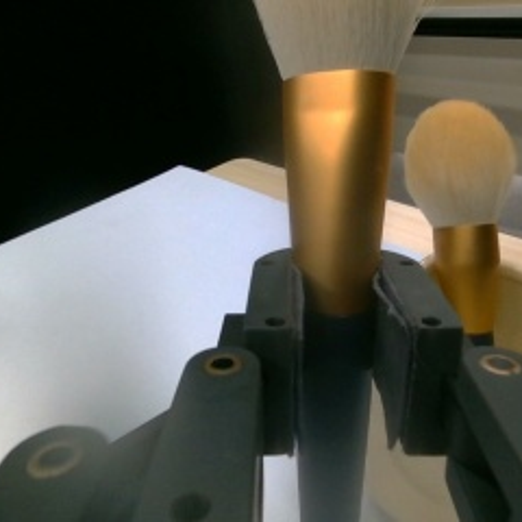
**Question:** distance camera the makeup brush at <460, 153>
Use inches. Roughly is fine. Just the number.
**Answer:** 7

